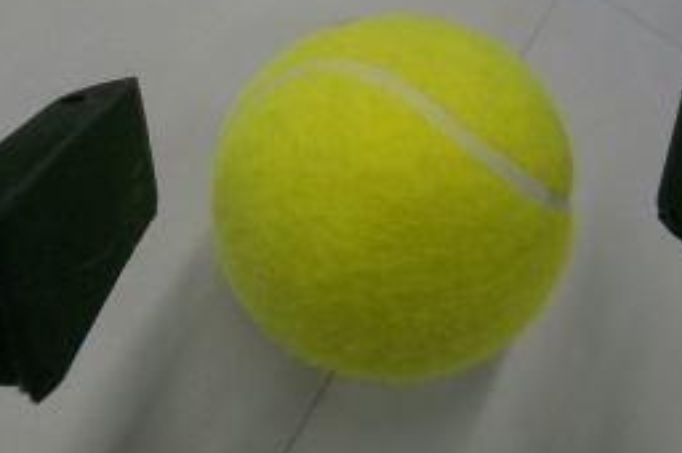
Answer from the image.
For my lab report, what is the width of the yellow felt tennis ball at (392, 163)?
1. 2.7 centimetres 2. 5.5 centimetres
2

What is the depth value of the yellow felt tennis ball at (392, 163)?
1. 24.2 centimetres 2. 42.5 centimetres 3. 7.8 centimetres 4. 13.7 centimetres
3

